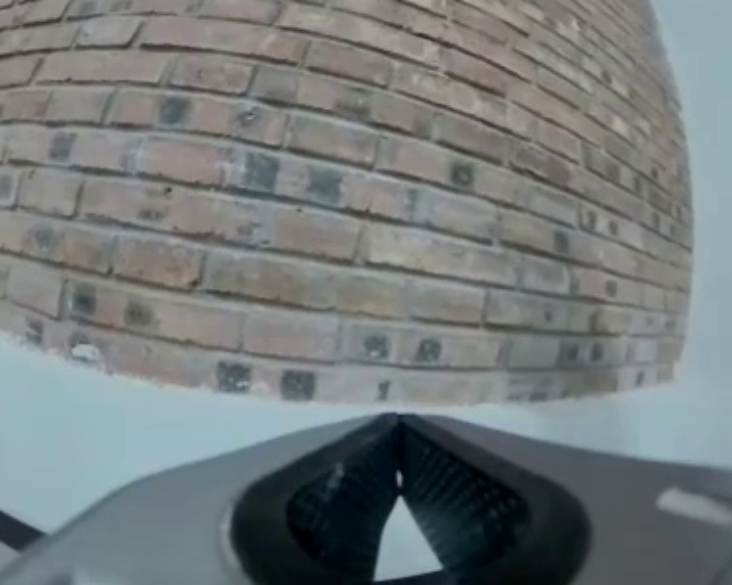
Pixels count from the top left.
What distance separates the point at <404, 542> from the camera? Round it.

14 inches

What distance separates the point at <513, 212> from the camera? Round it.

15 inches

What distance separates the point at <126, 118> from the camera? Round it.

10 inches

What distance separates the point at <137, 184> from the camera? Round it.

11 inches

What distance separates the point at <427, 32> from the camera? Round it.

13 inches

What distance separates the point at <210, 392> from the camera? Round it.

12 inches

